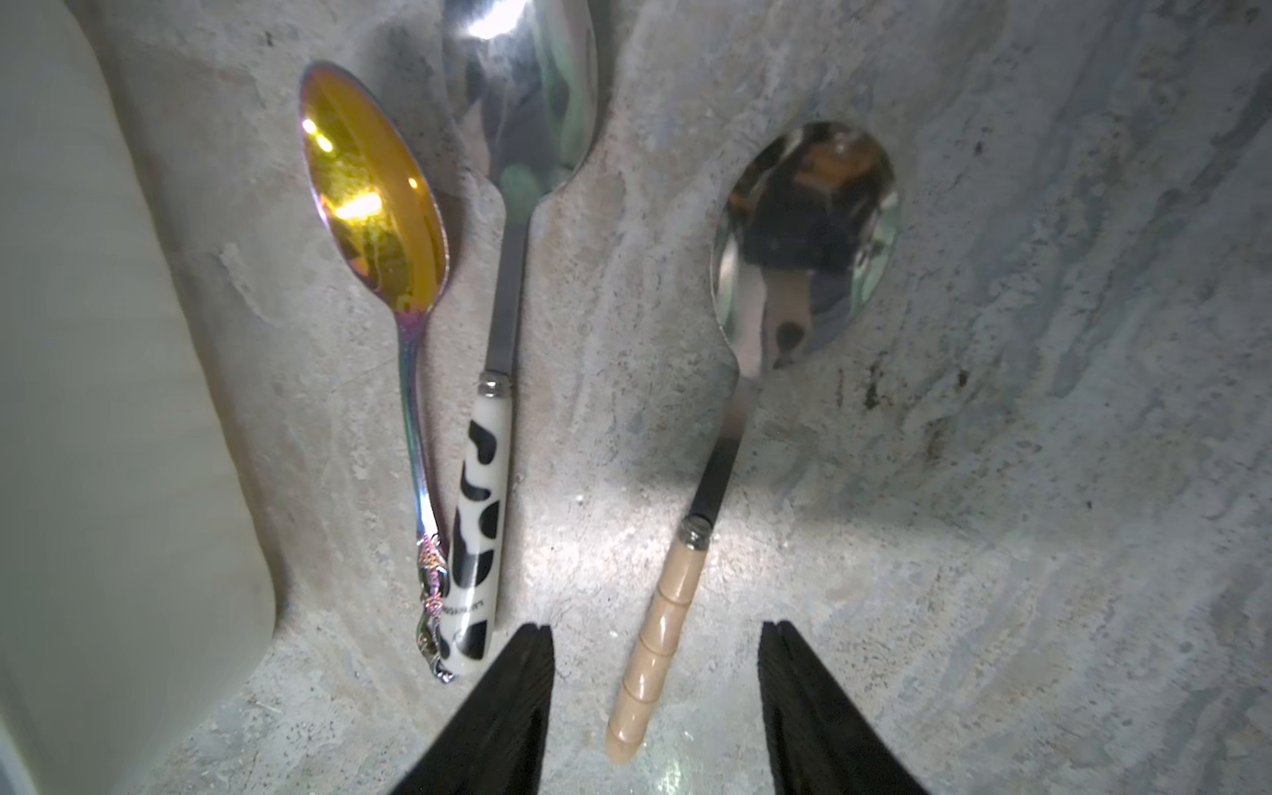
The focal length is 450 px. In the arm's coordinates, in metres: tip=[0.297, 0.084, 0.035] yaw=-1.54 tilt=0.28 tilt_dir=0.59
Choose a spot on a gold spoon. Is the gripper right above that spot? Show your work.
Gold spoon: at (374, 199)
Going straight down, the gripper lands at: (657, 576)
Offset right in the image ≈ -0.064 m
Offset up in the image ≈ 0.087 m
Image right, in the arm's axes = (cos(yaw), sin(yaw)) = (cos(-1.54), sin(-1.54)) = (0.031, -1.000)
Image up, in the arm's axes = (-sin(yaw), cos(yaw)) = (1.000, 0.031)
Move = offset right · image right + offset up · image up = -0.064 · (0.031, -1.000) + 0.087 · (1.000, 0.031) = (0.085, 0.067) m
Target = tip + move = (0.297, 0.084) + (0.085, 0.067) = (0.382, 0.151) m
Length of the move = √(0.085² + 0.067²) = 0.108 m
Lined up (within 0.02 m)? 0.108 ≥ 0.02, so no
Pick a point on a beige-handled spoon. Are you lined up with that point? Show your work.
Beige-handled spoon: at (672, 605)
Going straight down, the gripper lands at: (657, 576)
Offset right in the image ≈ 0.004 m
Offset up in the image ≈ -0.007 m
Image right, in the arm's axes = (cos(yaw), sin(yaw)) = (cos(-1.54), sin(-1.54)) = (0.031, -1.000)
Image up, in the arm's axes = (-sin(yaw), cos(yaw)) = (1.000, 0.031)
Move = offset right · image right + offset up · image up = 0.004 · (0.031, -1.000) + (-0.007) · (1.000, 0.031) = (-0.007, -0.004) m
Target = tip + move = (0.297, 0.084) + (-0.007, -0.004) = (0.290, 0.080) m
Length of the move = √((-0.007)² + (-0.004)²) = 0.008 m
Lined up (within 0.02 m)? 0.008 < 0.02, so yes
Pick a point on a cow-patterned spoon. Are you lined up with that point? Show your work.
Cow-patterned spoon: at (480, 483)
Going straight down, the gripper lands at: (657, 576)
Offset right in the image ≈ -0.047 m
Offset up in the image ≈ 0.022 m
Image right, in the arm's axes = (cos(yaw), sin(yaw)) = (cos(-1.54), sin(-1.54)) = (0.031, -1.000)
Image up, in the arm's axes = (-sin(yaw), cos(yaw)) = (1.000, 0.031)
Move = offset right · image right + offset up · image up = -0.047 · (0.031, -1.000) + 0.022 · (1.000, 0.031) = (0.021, 0.048) m
Target = tip + move = (0.297, 0.084) + (0.021, 0.048) = (0.318, 0.132) m
Length of the move = √(0.021² + 0.048²) = 0.052 m
Lined up (within 0.02 m)? 0.052 ≥ 0.02, so no
